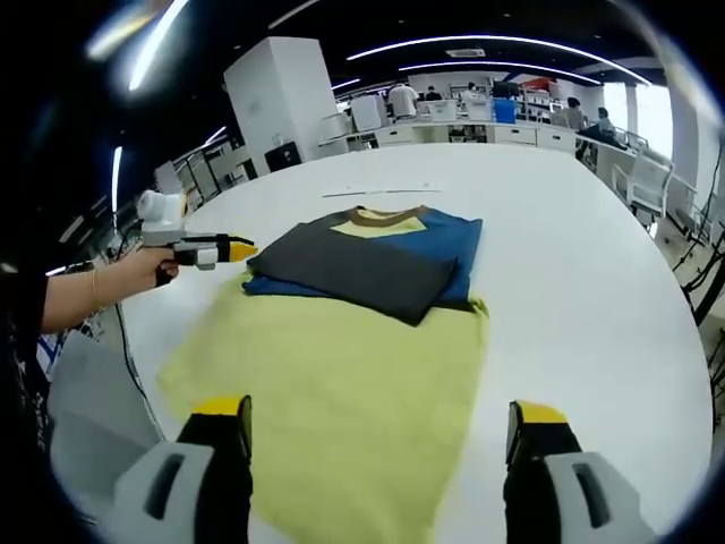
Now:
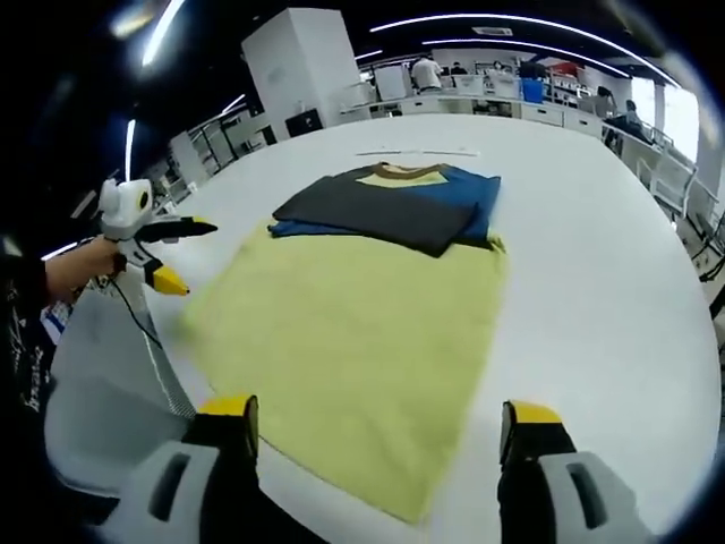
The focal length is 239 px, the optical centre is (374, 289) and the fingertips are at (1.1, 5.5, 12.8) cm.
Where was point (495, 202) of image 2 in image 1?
[476, 252]
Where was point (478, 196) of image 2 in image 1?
[458, 247]
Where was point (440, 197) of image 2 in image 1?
[417, 251]
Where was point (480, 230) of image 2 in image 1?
[461, 291]
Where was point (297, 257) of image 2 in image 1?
[271, 322]
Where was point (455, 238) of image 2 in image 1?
[434, 302]
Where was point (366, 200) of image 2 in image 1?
[341, 254]
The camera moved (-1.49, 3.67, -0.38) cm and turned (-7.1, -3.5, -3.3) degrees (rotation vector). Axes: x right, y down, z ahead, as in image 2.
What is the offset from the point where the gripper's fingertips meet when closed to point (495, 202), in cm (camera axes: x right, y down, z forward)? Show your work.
Match in image 1: (476, 252)
Lens distortion: too large to triangulate
Depth by eye ≈ 26.1 cm
Right of the camera ≈ 15.3 cm
Down from the camera ≈ -11.1 cm
From the fingertips = (right, down, depth) - fingertips = (15.3, -11.1, 26.1) - (1.1, 5.5, 12.8) = (14.2, -16.6, 13.3) cm
Between the fingers? no
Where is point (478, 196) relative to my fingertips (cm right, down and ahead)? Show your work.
Match in image 1: (458, 247)
Lens distortion: too large to triangulate
Depth by eye ≈ 26.6 cm
Right of the camera ≈ 13.2 cm
Down from the camera ≈ -11.8 cm
From the fingertips = (right, down, depth) - fingertips = (13.2, -11.8, 26.6) - (1.1, 5.5, 12.8) = (12.1, -17.3, 13.8) cm
Between the fingers? no
